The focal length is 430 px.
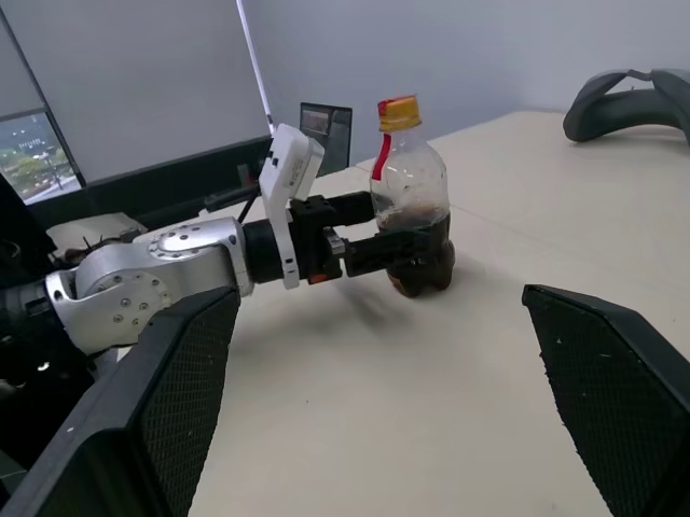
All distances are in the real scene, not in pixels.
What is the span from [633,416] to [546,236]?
399 mm

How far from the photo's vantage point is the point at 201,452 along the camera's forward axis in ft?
0.246

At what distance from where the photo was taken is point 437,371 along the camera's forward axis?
297 millimetres

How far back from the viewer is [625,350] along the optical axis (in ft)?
0.222

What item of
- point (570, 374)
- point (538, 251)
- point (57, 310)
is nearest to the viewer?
point (570, 374)

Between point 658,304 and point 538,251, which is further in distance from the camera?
point 538,251

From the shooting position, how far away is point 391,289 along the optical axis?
1.297ft

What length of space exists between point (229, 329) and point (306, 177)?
0.202m

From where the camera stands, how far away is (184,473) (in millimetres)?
68

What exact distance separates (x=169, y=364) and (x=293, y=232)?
23.7 cm

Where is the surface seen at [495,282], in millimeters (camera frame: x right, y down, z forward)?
(141, 19, 375)

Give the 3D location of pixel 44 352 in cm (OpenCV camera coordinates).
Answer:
(-18.4, 5.8, 26.8)

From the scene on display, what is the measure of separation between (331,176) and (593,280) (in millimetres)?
512

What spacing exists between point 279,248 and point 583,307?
0.765ft

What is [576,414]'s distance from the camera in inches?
3.20

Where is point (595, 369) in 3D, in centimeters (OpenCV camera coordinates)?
(4.6, 1.9, 7.5)

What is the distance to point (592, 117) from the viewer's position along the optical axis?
604 millimetres

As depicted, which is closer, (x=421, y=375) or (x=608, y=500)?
(x=608, y=500)

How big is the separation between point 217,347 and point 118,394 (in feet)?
0.092

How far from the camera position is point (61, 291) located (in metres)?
0.261

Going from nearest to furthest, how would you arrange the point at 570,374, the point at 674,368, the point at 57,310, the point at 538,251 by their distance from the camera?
the point at 674,368, the point at 570,374, the point at 57,310, the point at 538,251

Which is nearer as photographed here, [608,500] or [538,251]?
[608,500]

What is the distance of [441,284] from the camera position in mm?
366
